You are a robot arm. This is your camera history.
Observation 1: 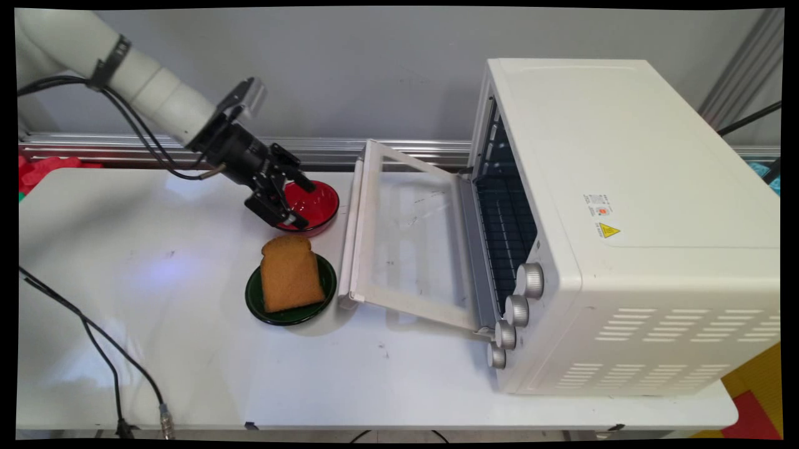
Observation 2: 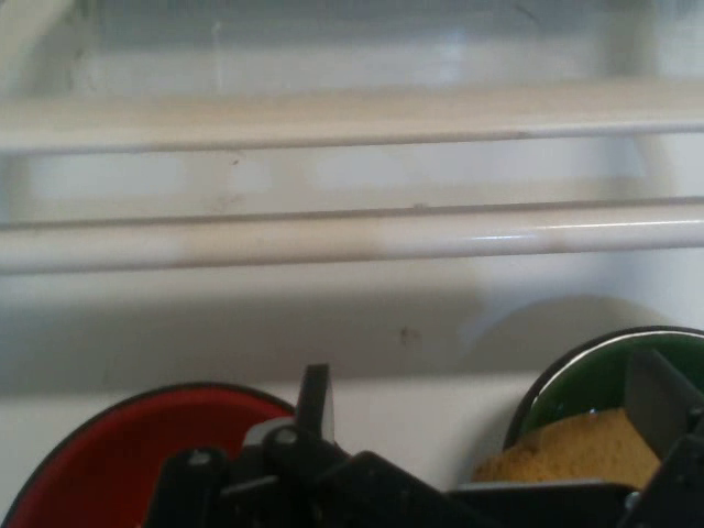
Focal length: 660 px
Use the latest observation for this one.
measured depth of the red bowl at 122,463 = 0.297 metres
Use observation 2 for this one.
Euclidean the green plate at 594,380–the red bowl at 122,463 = 0.215 metres
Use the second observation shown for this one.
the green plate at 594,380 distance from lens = 0.306 metres
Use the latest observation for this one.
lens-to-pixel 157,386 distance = 0.343 metres
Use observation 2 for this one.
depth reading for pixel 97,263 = 0.252 metres
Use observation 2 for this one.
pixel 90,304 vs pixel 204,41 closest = pixel 90,304
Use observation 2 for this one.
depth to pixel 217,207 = 0.385 metres
